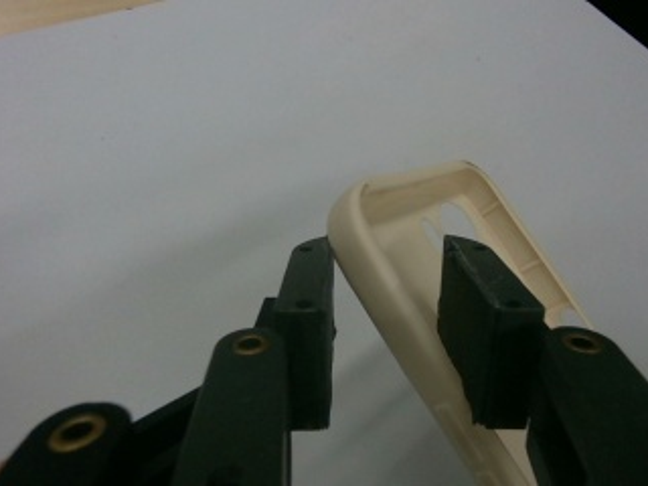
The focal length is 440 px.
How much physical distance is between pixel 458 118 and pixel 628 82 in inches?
7.38

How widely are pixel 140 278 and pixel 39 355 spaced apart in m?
0.049

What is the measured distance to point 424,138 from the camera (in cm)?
28.8

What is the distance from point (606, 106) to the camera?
0.341 meters

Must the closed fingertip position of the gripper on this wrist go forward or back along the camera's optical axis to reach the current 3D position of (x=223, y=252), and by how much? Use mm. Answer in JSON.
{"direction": "forward", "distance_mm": 111}

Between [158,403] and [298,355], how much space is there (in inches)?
5.31

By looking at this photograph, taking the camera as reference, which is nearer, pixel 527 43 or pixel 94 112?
pixel 94 112

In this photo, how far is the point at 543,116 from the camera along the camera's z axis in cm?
32.1

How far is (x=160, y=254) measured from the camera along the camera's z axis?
21.8 centimetres

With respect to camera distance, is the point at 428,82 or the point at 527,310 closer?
the point at 527,310

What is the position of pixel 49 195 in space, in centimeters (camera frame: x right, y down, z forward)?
(-13.4, -2.3, 22.3)

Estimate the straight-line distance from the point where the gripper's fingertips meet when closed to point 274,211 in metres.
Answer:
0.137

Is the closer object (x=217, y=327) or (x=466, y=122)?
(x=217, y=327)

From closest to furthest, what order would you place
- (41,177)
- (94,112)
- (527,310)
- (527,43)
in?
(527,310), (41,177), (94,112), (527,43)

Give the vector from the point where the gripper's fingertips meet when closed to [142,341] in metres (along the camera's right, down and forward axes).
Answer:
(-0.095, 0.035, 0.084)

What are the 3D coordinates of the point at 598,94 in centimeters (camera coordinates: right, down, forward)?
(22.7, -12.3, 34.7)

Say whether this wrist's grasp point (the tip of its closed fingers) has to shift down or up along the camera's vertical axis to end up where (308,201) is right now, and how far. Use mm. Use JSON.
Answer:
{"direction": "up", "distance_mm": 31}

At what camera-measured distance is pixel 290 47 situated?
0.308 metres

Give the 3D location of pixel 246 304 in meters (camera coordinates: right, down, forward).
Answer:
(-0.037, 0.029, 0.212)

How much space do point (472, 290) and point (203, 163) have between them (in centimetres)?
19.9

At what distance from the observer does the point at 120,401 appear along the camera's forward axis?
18.3cm

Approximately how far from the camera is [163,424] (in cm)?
6.6

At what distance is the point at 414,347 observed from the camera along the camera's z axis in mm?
89

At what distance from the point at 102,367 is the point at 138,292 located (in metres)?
0.035

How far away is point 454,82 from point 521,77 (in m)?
0.063

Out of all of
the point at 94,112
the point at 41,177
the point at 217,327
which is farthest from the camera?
the point at 94,112

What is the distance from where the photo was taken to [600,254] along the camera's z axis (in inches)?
10.49
